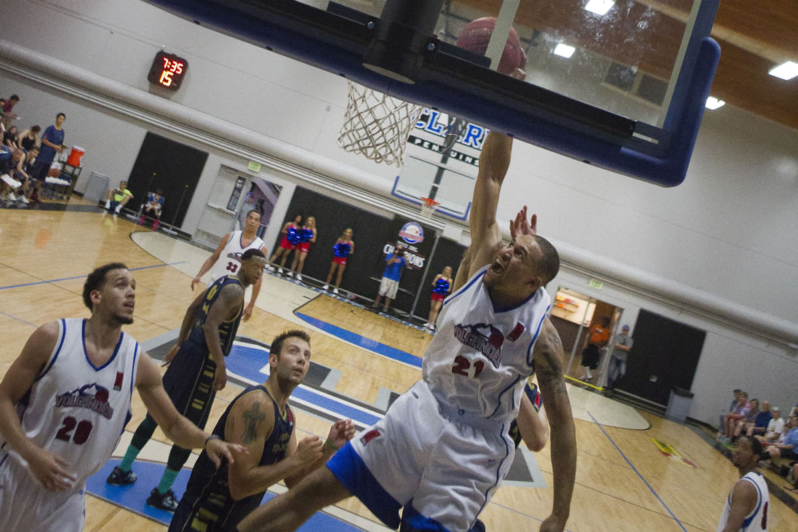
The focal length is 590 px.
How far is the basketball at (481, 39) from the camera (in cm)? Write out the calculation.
Opposite edges: (465, 26), (525, 63)
Physical span ≈ 29.4 cm
Apparent span = sqrt((525 - 465)^2 + (63 - 26)^2) = 70 px
Depth = focal length * physical span / apparent span = 590 * 29.4 / 70 = 247.8 cm
